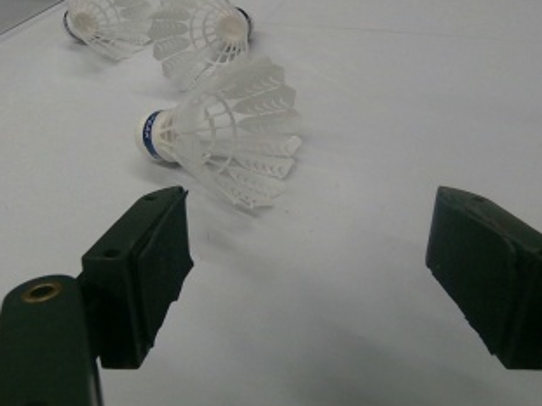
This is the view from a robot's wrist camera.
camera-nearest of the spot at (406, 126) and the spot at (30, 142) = spot at (406, 126)
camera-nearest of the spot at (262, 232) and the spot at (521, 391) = spot at (521, 391)
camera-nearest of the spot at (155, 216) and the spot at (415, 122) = spot at (155, 216)
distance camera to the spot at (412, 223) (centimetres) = 15.2
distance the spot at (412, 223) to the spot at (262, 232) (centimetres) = 6.1
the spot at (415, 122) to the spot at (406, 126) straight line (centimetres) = 0.5
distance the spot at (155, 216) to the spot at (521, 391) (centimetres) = 11.3
